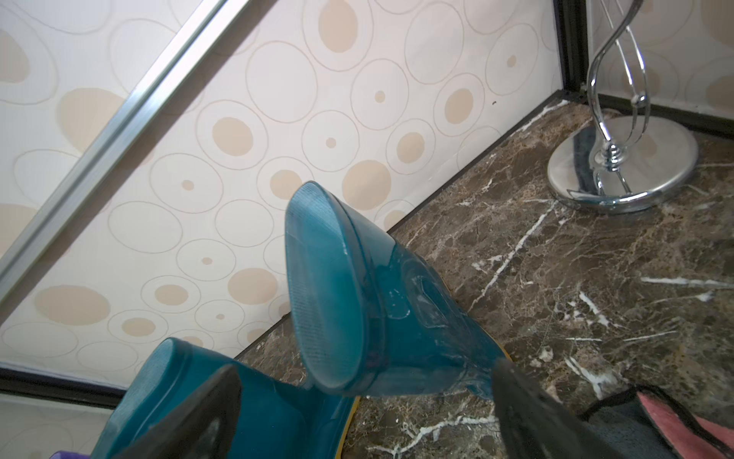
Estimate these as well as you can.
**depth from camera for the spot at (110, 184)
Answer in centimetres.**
40

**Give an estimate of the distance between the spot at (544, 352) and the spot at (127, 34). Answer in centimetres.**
61

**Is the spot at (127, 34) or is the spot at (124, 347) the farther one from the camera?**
spot at (124, 347)

